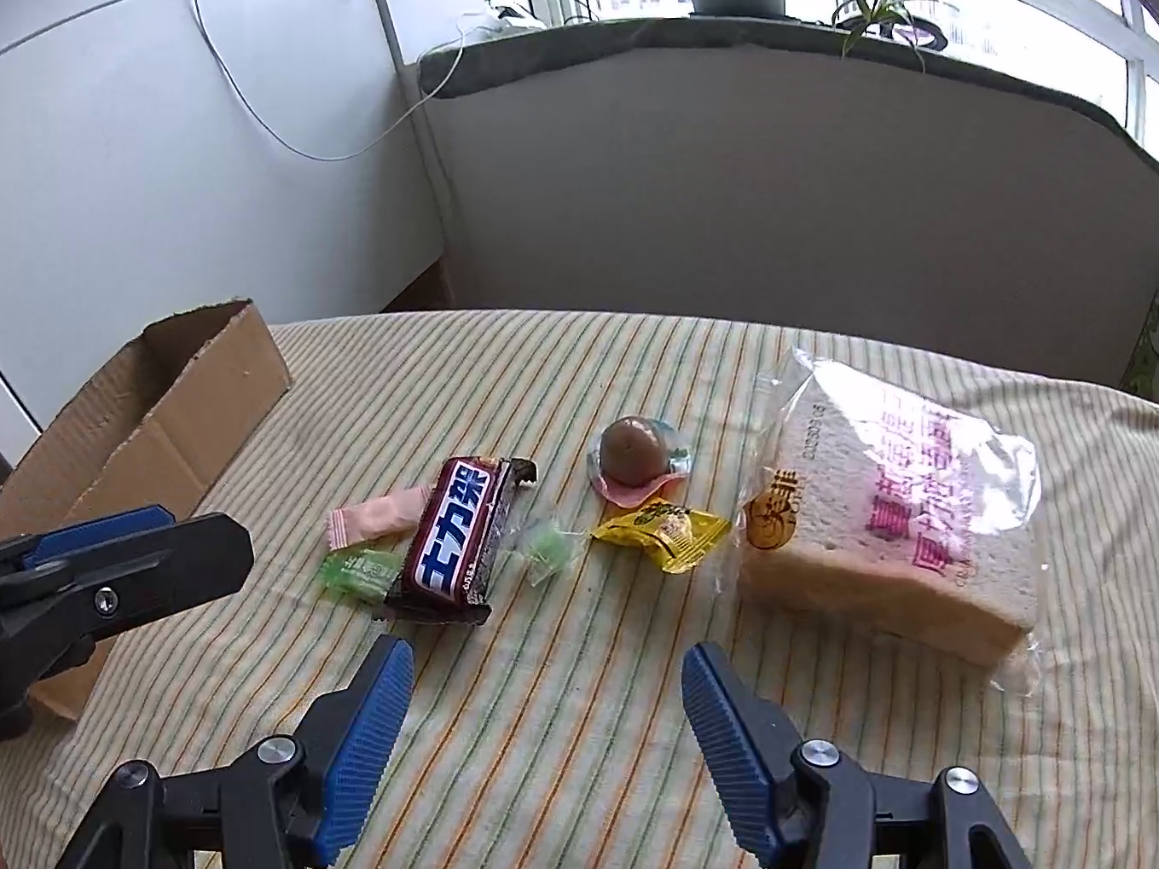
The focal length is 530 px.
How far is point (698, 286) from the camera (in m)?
0.634
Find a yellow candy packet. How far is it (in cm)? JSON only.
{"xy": [675, 534], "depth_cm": 16.0}
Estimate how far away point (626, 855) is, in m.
0.116
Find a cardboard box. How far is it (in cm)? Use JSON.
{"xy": [158, 422], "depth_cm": 20.4}
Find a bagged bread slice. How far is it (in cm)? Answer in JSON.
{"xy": [888, 515], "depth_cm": 12.7}
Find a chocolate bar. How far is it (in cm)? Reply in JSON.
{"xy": [443, 580], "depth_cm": 16.4}
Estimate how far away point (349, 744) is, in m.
0.078
